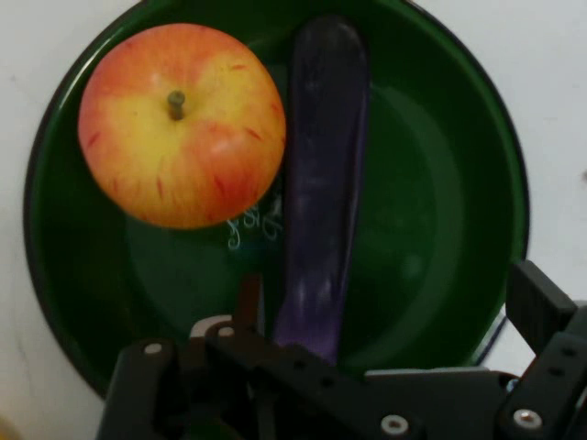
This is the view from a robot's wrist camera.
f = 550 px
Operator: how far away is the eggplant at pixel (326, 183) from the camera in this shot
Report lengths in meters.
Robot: About 0.240 m
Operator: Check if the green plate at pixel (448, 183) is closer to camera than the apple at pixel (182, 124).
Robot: No
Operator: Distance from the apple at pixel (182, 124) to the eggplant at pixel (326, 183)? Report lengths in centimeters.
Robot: About 6.8 cm
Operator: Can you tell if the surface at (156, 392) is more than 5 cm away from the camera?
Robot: Yes
